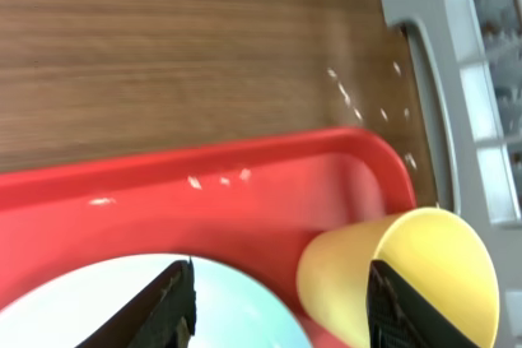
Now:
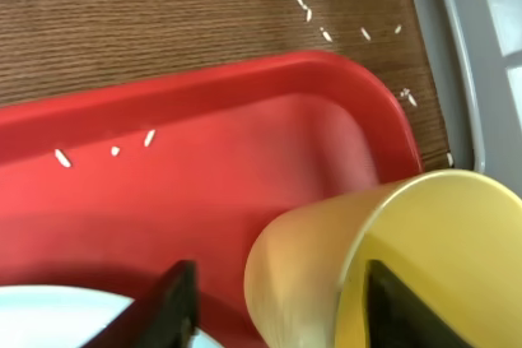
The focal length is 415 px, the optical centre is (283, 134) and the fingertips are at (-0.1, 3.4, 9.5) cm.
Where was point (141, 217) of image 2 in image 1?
[236, 225]
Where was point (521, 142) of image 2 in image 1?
[484, 199]
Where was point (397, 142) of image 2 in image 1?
[402, 191]
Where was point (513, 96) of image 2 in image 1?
[480, 168]
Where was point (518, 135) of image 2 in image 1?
[482, 194]
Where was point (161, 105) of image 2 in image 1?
[253, 154]
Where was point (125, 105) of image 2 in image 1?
[231, 153]
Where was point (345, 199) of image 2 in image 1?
[363, 225]
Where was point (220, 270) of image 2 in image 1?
[281, 266]
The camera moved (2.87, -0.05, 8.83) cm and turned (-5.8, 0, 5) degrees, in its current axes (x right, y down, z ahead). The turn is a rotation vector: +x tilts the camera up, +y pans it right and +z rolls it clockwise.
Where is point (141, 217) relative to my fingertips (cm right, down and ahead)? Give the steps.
In image 1: (236, 225)
Lens distortion: small
Corrected for the turn = (236, 225) rotated by (5.8, 0, -5) degrees = (243, 185)
Shift in x = 243 - 141 = 102 px
Pixels from centre = 243 - 283 = -40 px
Depth = (focal length * move right - pixels from centre * move ahead) / shift = (415 * 2.87 - (-40) * 8.83) / 102 = (1191.05 - (-353.2)) / 102 = 1544.25 / 102 = 15.1 cm
Right of the camera = (x - centre x) * depth / focal length = (141 - 283) * 15.1 / 415 = -5.2 cm
Down from the camera = (y - centre y) * depth / focal length = (217 - 134) * 15.1 / 415 = 3.0 cm
From the fingertips = (right, down, depth) - fingertips = (-5.2, 3.0, 15.1) - (-0.1, 3.4, 9.5) = (-5.1, -0.4, 5.6) cm
Would the fingertips close on that exact spot? no
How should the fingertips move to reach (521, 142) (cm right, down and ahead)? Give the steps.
In image 1: (484, 199)
Lens distortion: small
Corrected for the turn = (484, 199) rotated by (5.8, 0, -5) degrees = (485, 139)
Shift in x = 485 - 521 = -36 px
Pixels from centre = 485 - 283 = 202 px
Depth = (focal length * move right - pixels from centre * move ahead) / shift = (415 * 2.87 - 202 * 8.83) / (-36) = (1191.05 - 1783.66) / (-36) = -592.61 / (-36) = 16.5 cm
Right of the camera = (x - centre x) * depth / focal length = (521 - 283) * 16.5 / 415 = 9.5 cm
Down from the camera = (y - centre y) * depth / focal length = (142 - 134) * 16.5 / 415 = 0.3 cm
From the fingertips = (right, down, depth) - fingertips = (9.5, 0.3, 16.5) - (-0.1, 3.4, 9.5) = (9.6, -3.1, 7.0) cm
Would the fingertips close on that exact spot? no
